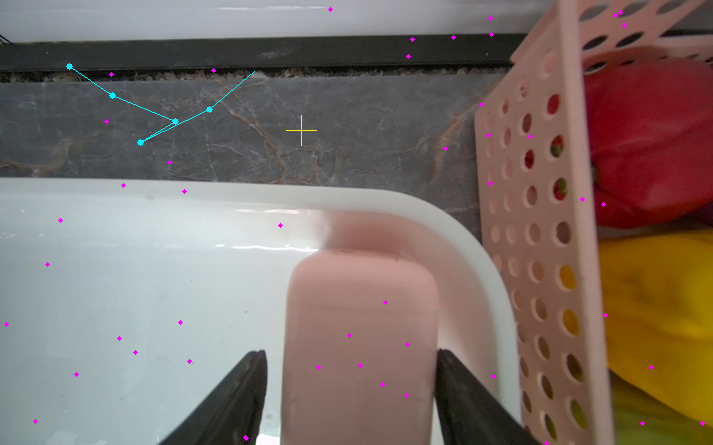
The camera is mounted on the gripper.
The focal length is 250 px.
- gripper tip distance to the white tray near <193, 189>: 9 cm.
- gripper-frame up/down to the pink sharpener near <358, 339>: Up: 2 cm.
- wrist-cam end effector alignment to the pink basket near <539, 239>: Right: 8 cm, up: 4 cm.
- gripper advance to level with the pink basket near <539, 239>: 3 cm.
